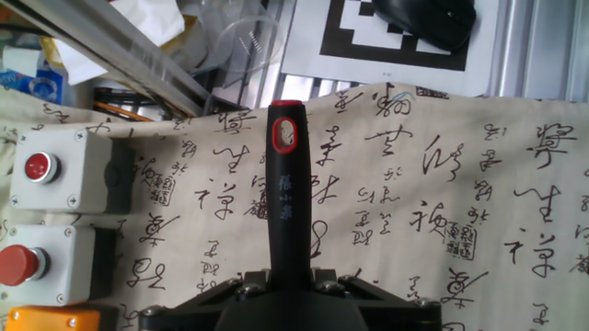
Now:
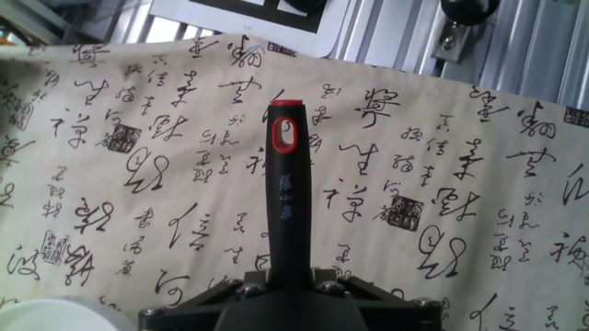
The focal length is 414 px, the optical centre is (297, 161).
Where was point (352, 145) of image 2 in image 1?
[528, 190]
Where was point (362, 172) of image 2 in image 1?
[546, 219]
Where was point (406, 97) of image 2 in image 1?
[582, 129]
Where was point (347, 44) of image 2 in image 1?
[501, 79]
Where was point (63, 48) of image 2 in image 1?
[208, 118]
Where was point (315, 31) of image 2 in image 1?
[462, 69]
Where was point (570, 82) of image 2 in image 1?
out of view
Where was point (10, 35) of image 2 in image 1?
[141, 110]
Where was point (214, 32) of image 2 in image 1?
[352, 83]
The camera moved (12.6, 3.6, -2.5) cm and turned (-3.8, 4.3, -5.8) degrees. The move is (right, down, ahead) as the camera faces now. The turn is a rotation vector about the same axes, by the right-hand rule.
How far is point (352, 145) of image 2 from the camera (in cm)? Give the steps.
Match in image 1: (528, 190)
Lens distortion: small
With the camera's turn undone = (528, 190) rotated by (3.8, -4.3, 5.8) degrees = (485, 183)
Parallax in x = 485 − 352 = 133 px
Pixels from centre = 485 − 297 = 188 px
Depth = (focal length × move right − pixels from centre × move ahead) ÷ parallax = (414 × 12.6 − 188 × (-2.5)) ÷ 133 = (5216.4 − (-470)) ÷ 133 = 5686.4 ÷ 133 = 42.8 cm
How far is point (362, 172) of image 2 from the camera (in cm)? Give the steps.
Match in image 1: (546, 219)
Lens distortion: small
With the camera's turn undone = (546, 219) rotated by (3.8, -4.3, 5.8) degrees = (498, 212)
Parallax in x = 498 − 362 = 136 px
Pixels from centre = 498 − 297 = 201 px
Depth = (focal length × move right − pixels from centre × move ahead) ÷ parallax = (414 × 12.6 − 201 × (-2.5)) ÷ 136 = (5216.4 − (-502.5)) ÷ 136 = 5718.9 ÷ 136 = 42.1 cm
